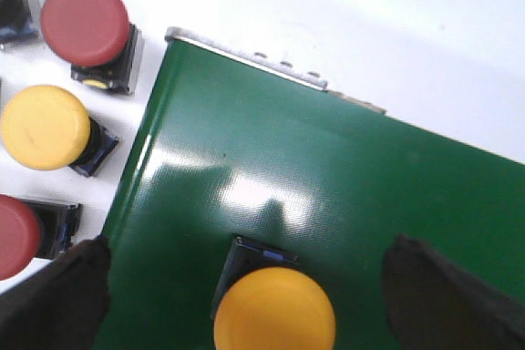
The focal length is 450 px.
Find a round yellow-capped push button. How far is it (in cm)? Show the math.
Position in the image: (273, 322)
Opposite edges: (214, 329), (334, 329)
Span in pixels = 334 - 214 = 120 px
True span ≈ 4.5 cm
Depth = focal length * true span / span in pixels = 450 * 4.5 / 120 = 16.9 cm
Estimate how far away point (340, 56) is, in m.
0.290
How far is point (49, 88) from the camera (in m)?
0.200
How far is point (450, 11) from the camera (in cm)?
29.9
